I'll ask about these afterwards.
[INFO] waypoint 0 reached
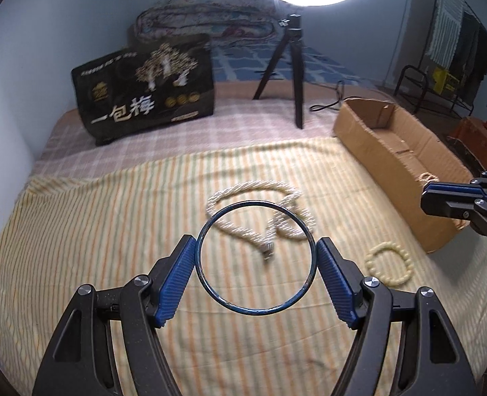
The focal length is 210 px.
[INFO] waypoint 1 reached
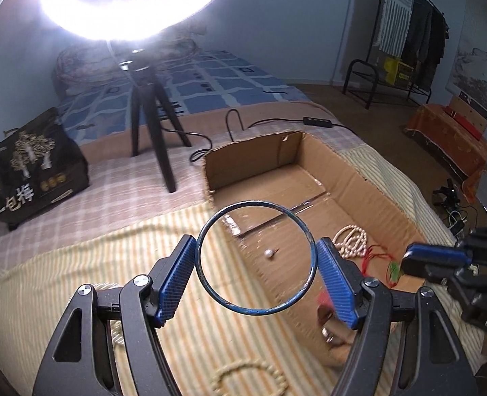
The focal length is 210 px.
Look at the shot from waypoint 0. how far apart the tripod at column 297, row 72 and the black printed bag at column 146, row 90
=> 25.0 cm
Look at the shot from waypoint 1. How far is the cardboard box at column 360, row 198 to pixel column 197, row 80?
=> 69.2 cm
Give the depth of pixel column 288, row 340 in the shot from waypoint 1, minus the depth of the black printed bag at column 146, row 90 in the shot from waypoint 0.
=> -10.9 cm
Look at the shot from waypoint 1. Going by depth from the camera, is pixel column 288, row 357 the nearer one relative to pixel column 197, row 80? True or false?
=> true
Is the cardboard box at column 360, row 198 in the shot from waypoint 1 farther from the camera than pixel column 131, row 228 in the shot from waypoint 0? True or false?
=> true
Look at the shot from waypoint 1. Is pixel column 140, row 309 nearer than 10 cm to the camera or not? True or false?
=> true
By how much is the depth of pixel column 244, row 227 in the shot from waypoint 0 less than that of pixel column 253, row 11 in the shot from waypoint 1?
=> 85.4 cm
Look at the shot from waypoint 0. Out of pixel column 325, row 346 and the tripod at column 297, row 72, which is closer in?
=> pixel column 325, row 346
